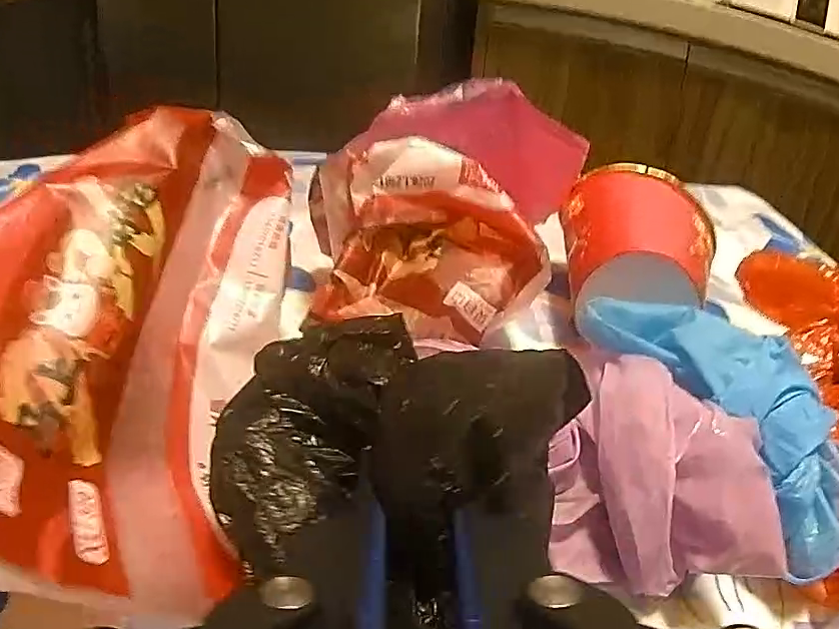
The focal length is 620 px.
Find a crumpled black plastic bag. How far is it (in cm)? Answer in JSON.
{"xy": [383, 431], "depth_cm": 10.6}
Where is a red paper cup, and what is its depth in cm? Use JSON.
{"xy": [639, 230], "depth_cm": 22.8}
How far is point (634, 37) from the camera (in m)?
0.753
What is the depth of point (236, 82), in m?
0.906
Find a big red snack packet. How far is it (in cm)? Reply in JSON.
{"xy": [53, 351], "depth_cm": 12.1}
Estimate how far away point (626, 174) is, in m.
0.271
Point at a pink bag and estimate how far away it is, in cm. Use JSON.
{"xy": [474, 130], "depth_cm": 25.6}
